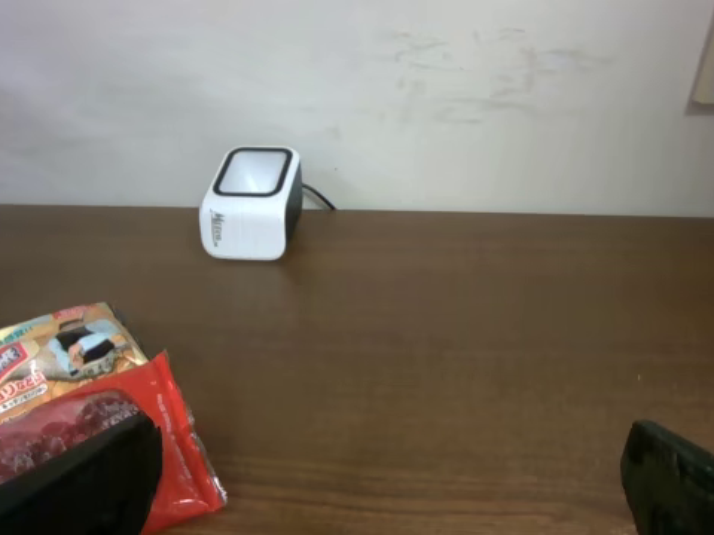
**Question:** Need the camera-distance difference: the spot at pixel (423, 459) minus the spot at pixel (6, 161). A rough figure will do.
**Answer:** -14 inches

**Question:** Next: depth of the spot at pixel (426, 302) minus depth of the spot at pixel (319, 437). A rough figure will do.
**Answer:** 5 inches

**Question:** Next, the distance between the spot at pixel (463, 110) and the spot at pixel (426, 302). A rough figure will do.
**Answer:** 10 inches

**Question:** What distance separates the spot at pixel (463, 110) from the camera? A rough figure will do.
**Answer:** 22 inches

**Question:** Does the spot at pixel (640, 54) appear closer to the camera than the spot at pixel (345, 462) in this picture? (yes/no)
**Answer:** no

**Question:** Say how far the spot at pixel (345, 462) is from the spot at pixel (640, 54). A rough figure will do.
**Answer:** 21 inches

